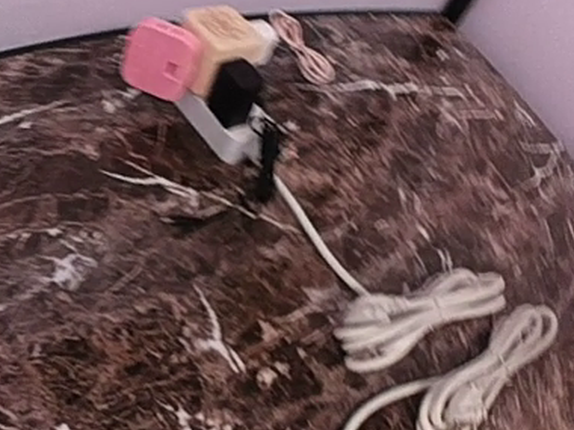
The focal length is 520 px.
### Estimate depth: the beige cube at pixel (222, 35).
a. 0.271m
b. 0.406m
b. 0.406m

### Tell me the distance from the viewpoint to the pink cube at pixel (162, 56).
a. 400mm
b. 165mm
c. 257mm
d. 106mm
a. 400mm

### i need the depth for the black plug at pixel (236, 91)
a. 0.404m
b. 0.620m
a. 0.404m

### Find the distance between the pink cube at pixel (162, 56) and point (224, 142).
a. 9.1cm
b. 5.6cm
a. 9.1cm

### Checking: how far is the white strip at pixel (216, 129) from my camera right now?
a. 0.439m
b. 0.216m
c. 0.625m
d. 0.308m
a. 0.439m

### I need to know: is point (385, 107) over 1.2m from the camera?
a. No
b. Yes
a. No

